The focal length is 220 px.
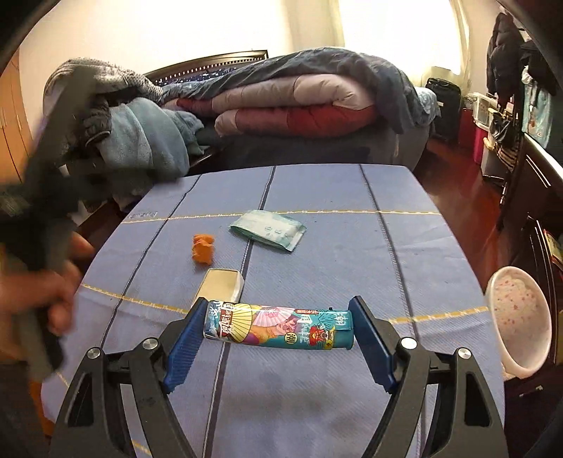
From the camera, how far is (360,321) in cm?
9.1

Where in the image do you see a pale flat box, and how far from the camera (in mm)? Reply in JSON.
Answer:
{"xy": [221, 284], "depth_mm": 197}

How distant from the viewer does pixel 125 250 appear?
29.2 centimetres

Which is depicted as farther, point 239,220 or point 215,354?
point 239,220

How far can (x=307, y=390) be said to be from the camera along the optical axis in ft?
0.442

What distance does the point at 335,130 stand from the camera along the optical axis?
1.432 ft

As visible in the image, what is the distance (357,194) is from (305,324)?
0.835 ft

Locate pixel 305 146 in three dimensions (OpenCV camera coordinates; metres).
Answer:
(0.072, -0.246, 0.516)

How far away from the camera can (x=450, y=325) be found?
0.465ft

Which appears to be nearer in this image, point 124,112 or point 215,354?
point 215,354

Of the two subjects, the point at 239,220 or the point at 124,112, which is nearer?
the point at 239,220

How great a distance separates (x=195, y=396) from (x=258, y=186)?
31.7cm

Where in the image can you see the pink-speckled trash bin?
[519,321]

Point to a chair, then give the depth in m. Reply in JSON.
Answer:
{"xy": [141, 141], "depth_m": 0.489}

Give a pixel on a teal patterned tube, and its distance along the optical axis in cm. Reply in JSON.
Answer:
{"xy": [278, 326], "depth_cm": 9.9}

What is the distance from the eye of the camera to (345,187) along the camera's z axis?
12.58 inches

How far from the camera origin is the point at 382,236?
0.775 ft

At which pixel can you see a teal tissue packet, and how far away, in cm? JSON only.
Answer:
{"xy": [268, 229], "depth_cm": 25.2}

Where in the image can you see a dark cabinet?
(542, 197)

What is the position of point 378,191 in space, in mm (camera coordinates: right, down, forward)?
(156, -80, 304)

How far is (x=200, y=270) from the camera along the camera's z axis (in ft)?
0.783

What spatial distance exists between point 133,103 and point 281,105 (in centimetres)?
51.9

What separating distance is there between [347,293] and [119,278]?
0.299m
